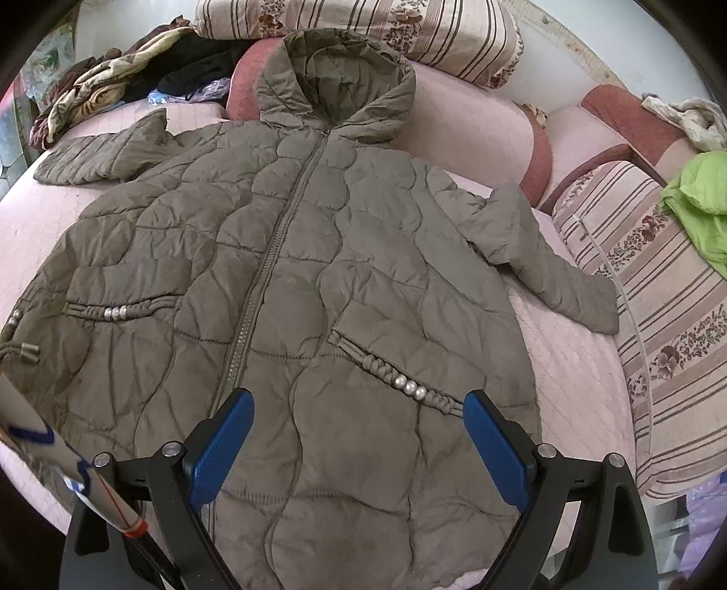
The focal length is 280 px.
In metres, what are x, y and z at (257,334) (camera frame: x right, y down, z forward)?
(-0.076, 0.016, 0.195)

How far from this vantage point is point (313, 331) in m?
0.207

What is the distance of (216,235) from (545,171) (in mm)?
782

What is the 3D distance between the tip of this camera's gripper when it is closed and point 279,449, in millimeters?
71

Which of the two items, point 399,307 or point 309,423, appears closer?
point 309,423

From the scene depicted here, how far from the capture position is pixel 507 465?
6.7 cm

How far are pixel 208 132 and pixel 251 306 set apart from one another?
0.364 m

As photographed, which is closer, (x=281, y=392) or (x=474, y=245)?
(x=281, y=392)

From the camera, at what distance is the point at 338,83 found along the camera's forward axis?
39.1 cm

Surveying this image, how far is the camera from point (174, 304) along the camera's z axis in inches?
7.11

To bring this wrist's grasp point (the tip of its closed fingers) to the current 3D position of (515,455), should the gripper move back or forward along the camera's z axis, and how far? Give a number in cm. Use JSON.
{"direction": "back", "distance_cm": 6.4}

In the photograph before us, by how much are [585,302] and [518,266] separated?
21.9 centimetres

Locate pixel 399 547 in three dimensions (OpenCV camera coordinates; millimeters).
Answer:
(26, 154, 133)

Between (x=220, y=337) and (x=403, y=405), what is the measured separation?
0.142 meters

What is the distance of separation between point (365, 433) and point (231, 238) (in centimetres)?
20.5

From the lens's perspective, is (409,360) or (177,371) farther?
(409,360)

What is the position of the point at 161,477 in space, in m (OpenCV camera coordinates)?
(-0.053, 0.044, 0.050)

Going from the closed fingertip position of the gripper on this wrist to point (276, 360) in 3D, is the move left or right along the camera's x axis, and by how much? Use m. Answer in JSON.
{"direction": "left", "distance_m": 0.060}

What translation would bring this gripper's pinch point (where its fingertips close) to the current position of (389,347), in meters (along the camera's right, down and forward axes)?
(0.022, -0.009, 0.086)

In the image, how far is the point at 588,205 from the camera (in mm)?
476

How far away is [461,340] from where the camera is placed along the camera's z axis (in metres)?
0.244

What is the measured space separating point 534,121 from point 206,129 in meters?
0.812

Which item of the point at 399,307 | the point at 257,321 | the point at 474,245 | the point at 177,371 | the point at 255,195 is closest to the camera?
the point at 177,371

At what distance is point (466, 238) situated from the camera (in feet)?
1.131

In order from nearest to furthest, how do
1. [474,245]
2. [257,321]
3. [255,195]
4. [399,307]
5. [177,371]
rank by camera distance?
[177,371], [257,321], [399,307], [255,195], [474,245]

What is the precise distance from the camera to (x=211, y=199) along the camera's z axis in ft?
0.818

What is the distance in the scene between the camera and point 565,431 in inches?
10.01
